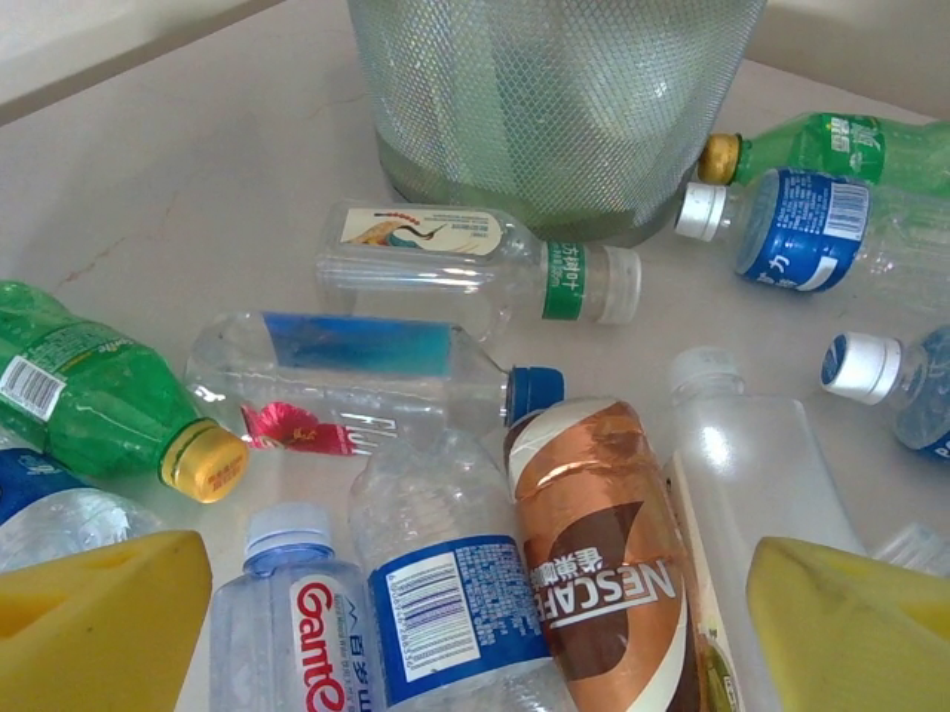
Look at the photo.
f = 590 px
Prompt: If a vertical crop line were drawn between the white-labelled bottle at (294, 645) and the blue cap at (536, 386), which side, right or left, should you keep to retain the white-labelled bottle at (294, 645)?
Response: left

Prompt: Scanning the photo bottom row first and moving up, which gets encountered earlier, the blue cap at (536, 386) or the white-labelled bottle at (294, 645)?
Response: the white-labelled bottle

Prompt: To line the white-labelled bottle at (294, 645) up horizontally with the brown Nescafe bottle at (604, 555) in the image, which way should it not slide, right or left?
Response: left

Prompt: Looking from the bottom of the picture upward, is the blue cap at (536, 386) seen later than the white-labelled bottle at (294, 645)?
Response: yes

